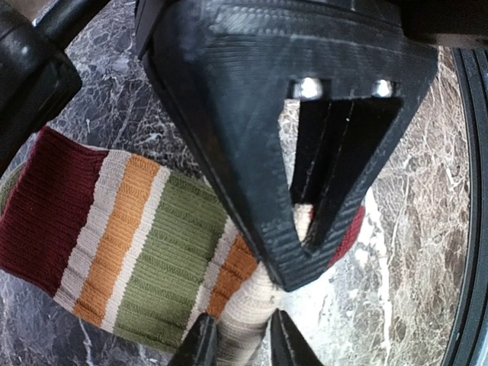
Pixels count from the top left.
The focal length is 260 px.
Pointing the TCP at the sock seen at (127, 240) means moving it in the image up.
The off-center distance of the sock seen at (127, 240) from the gripper centerline is 5.2 centimetres to the left.
The forward offset of the sock seen at (127, 240) from the gripper's fingertips along the gripper's pointing direction is 2.8 centimetres.
